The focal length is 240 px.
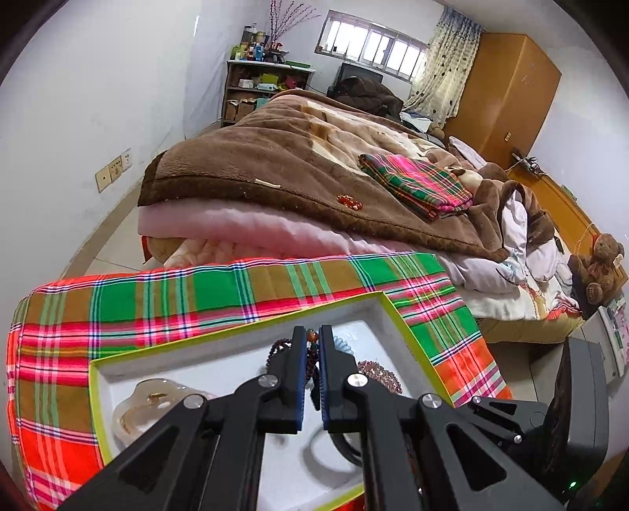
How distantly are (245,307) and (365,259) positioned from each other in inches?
6.70

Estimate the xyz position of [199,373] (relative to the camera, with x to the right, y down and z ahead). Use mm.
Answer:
(-92, 84, 171)

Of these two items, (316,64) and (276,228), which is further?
(316,64)

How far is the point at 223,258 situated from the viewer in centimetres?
36.1

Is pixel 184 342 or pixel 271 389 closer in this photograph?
pixel 271 389

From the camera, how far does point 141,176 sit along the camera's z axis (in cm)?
94.8

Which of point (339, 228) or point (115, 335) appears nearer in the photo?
point (115, 335)

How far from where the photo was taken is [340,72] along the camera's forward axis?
1.691m

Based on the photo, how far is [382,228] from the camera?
0.416 metres

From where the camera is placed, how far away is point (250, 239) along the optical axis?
0.348 meters

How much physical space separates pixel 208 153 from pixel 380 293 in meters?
0.342

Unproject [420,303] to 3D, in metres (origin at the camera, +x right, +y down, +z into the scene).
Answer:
(0.140, 0.041, 0.287)

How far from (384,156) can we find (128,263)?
101.4 cm

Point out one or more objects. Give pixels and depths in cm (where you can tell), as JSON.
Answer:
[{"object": "pale blue coil tie", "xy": [342, 344]}, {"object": "white tray", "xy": [236, 358], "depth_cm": 18.9}, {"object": "brown blanket", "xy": [299, 165], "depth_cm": 43.1}, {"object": "rhinestone clip", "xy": [379, 375]}, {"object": "dark beaded bracelet", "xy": [275, 352]}, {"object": "plaid cloth", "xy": [165, 299], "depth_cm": 20.4}]

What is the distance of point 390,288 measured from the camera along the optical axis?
288mm

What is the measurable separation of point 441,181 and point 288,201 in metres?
0.669

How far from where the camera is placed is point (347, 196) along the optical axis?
471 mm

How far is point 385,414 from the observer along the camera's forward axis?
61 mm
